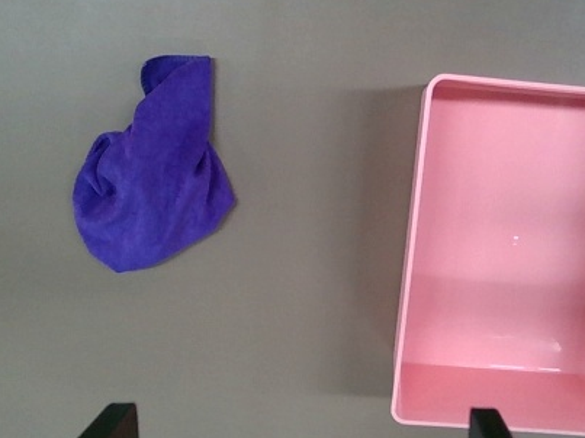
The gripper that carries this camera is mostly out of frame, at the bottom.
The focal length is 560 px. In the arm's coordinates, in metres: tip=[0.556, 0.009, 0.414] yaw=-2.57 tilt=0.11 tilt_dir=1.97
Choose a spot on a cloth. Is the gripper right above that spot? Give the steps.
Cloth: pixel (154, 193)
Going straight down, the gripper lands at: (338, 181)
Offset right in the picture ≈ -0.176 m
Offset up in the picture ≈ -0.003 m
Picture right, in the arm's axes = (cos(yaw), sin(yaw)) = (cos(-2.57), sin(-2.57)) = (-0.841, -0.541)
Picture up, in the arm's axes = (-sin(yaw), cos(yaw)) = (0.541, -0.841)
Move = offset right × picture right + offset up × picture up = -0.176 × (-0.841, -0.541) + (-0.003) × (0.541, -0.841) = (0.146, 0.098) m
Goal = tip + move = (0.556, 0.009) + (0.146, 0.098) = (0.702, 0.107) m
Distance to move = √(0.146² + 0.098²) = 0.176 m
Lined up (within 0.02 m)? 0.176 ≥ 0.02, so no
